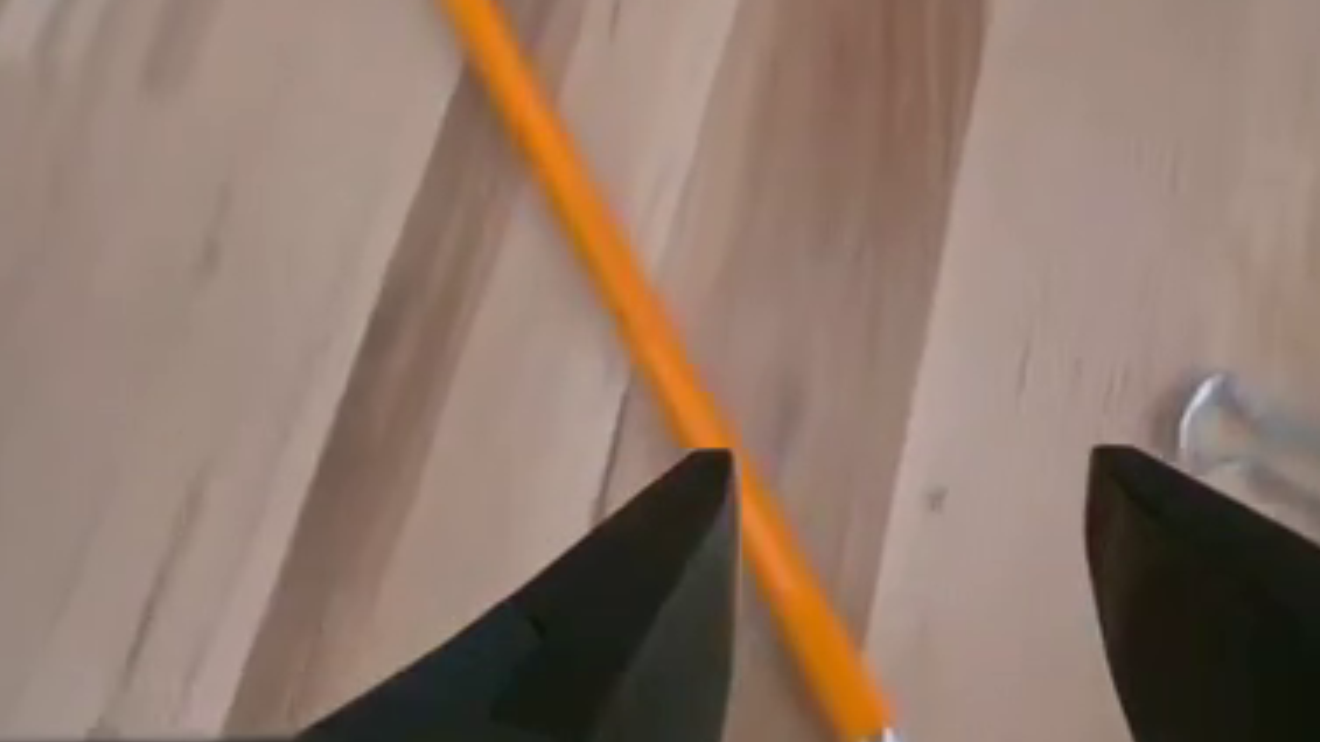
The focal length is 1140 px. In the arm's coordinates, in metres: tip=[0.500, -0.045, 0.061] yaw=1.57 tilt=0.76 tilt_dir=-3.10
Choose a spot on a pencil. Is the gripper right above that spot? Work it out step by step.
Pencil: pixel (817, 642)
Spot straight below the gripper: (906, 585)
Gap right in the picture ~ -0.013 m
Gap up in the picture ~ -0.008 m
Picture right, in the arm's axes = (cos(yaw), sin(yaw)) = (cos(1.57), sin(1.57)) = (0.001, 1.000)
Picture up, in the arm's axes = (-sin(yaw), cos(yaw)) = (-1.000, 0.001)
Move = gap right * picture right + gap up * picture up = -0.013 * (0.001, 1.000) + (-0.008) * (-1.000, 0.001) = (0.008, -0.013) m
Goal = tip + move = (0.500, -0.045) + (0.008, -0.013) = (0.508, -0.058) m
Distance to move = sqrt(0.008**2 + (-0.013)**2) = 0.015 m
Lined up (within 0.02 m)? 0.015 < 0.02, so yes
